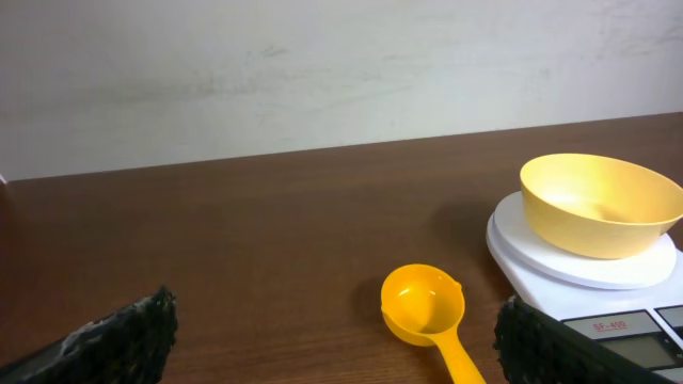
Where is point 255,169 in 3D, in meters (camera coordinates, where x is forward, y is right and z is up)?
(0.570, -0.143, 0.039)

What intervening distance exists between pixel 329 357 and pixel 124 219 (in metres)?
0.362

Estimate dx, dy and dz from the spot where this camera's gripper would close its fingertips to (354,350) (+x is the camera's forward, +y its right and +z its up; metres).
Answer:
(0.178, 0.011, -0.091)

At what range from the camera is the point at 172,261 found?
0.384 meters

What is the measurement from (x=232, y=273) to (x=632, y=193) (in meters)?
0.394

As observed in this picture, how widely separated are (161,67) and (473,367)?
0.572m

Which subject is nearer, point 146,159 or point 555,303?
point 555,303

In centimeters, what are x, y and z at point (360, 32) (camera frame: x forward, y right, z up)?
(53.6, 2.8, 24.8)

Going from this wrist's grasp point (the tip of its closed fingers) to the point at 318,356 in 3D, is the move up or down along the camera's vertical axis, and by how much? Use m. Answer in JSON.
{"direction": "down", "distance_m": 0.095}

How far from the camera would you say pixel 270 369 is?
0.866ft

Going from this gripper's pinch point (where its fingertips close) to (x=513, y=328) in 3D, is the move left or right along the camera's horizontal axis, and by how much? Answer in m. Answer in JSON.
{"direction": "right", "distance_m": 0.046}

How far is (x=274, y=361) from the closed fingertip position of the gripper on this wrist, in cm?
20.7

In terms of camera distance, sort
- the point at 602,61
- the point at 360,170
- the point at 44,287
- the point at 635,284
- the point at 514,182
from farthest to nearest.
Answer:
the point at 602,61
the point at 360,170
the point at 514,182
the point at 44,287
the point at 635,284

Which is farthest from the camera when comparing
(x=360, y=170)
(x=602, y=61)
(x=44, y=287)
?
(x=602, y=61)

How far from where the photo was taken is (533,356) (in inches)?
3.25

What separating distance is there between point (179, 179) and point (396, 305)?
16.80 inches

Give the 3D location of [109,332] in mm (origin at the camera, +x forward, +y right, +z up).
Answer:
(70, -47, -28)

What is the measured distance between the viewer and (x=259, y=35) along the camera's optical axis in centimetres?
52.6

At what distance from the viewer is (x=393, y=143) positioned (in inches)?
24.36

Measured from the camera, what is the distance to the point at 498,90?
1.958 ft

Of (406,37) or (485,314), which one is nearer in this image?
(485,314)

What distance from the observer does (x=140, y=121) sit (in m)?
0.574

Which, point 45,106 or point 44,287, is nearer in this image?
point 44,287

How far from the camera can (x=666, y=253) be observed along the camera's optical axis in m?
0.287

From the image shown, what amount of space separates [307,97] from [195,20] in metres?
0.199

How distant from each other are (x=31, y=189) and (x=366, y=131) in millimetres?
571

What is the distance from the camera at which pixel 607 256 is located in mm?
275
